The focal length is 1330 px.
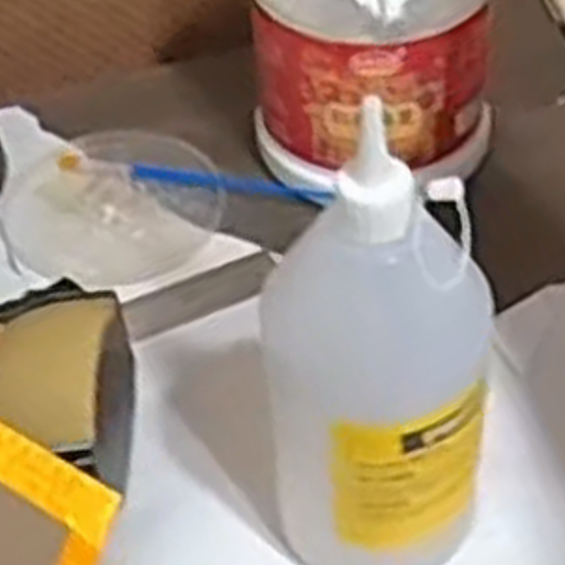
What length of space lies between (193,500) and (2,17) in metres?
0.339

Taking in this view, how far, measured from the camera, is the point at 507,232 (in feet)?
2.060

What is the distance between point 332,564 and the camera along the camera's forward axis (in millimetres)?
494

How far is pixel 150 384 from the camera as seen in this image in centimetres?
57.1

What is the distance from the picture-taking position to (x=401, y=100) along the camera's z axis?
1.937 ft

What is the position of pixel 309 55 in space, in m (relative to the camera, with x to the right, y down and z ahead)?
(0.012, -0.100, 0.588)

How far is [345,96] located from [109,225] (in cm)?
13.2

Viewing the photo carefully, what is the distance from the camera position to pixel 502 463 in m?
0.513

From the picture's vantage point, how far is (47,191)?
66.2 centimetres

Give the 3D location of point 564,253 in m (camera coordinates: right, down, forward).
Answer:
(0.131, -0.014, 0.615)

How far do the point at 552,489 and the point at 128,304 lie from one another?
206mm

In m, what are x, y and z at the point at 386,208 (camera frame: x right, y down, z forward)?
(0.031, -0.022, 0.396)

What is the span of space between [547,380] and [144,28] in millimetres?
345

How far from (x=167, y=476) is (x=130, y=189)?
17.8 centimetres

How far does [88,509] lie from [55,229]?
0.347m

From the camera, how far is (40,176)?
0.671 meters

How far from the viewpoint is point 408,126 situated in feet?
1.972

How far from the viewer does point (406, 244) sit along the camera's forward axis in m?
0.404
